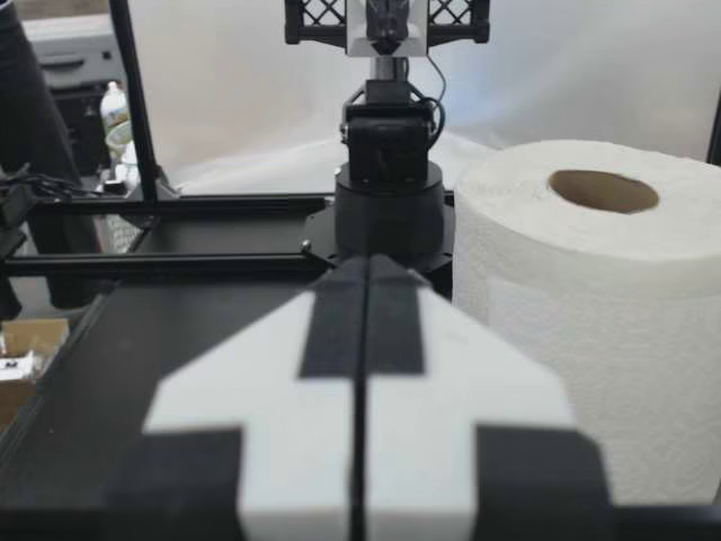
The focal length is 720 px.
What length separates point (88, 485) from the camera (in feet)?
1.72

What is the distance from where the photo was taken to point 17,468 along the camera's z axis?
54.1 cm

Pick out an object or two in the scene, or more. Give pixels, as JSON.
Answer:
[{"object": "roll", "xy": [590, 306]}]
